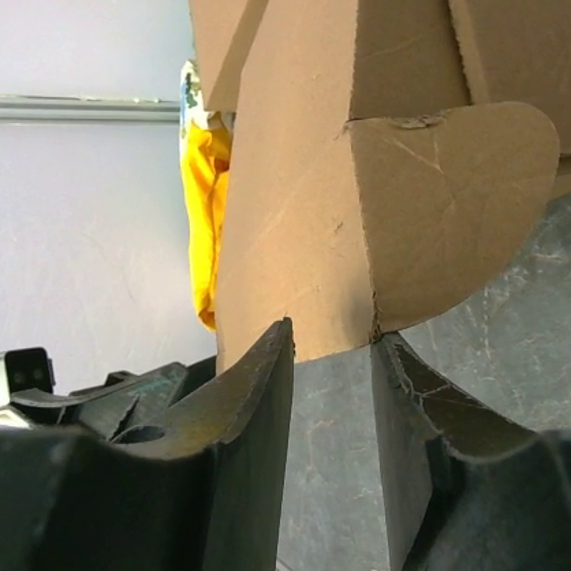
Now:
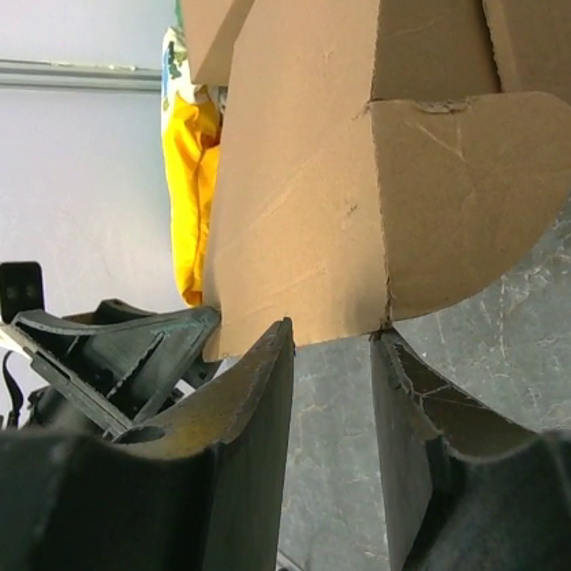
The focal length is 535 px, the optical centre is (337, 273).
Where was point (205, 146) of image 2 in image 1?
[219, 170]
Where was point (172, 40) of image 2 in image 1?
[189, 71]
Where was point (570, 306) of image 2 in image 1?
[546, 304]
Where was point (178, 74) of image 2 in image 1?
[194, 103]
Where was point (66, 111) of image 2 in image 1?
[93, 142]
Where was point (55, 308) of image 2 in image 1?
[79, 330]
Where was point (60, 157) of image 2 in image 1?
[87, 186]
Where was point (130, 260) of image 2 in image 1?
[152, 283]
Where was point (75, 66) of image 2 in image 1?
[102, 100]
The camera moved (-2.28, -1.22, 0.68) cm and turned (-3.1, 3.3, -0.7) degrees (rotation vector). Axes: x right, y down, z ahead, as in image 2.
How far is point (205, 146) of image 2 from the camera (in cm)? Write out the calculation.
Same point in image 1: (219, 170)
Lens distortion: small
With the camera's turn undone = (219, 170) rotated by (3.1, -3.3, 0.7) degrees = (186, 136)
Shift in x = 186 − 205 = -19 px
Pixels from centre = 186 − 337 = -151 px
Depth = (focal length × move right − pixels from centre × move ahead) / shift = (535 × (-2.28) − (-151) × 0.68) / (-19) = (-1219.8 − (-102.68)) / (-19) = -1117.12 / (-19) = 58.8 cm
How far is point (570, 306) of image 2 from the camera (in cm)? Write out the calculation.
Same point in image 1: (546, 304)
Lens distortion: small
With the camera's turn undone = (546, 304) rotated by (3.1, -3.3, 0.7) degrees = (511, 277)
Shift in x = 511 − 570 = -59 px
Pixels from centre = 511 − 337 = 174 px
Depth = (focal length × move right − pixels from centre × move ahead) / shift = (535 × (-2.28) − 174 × 0.68) / (-59) = (-1219.8 − 118.32) / (-59) = -1338.12 / (-59) = 22.7 cm
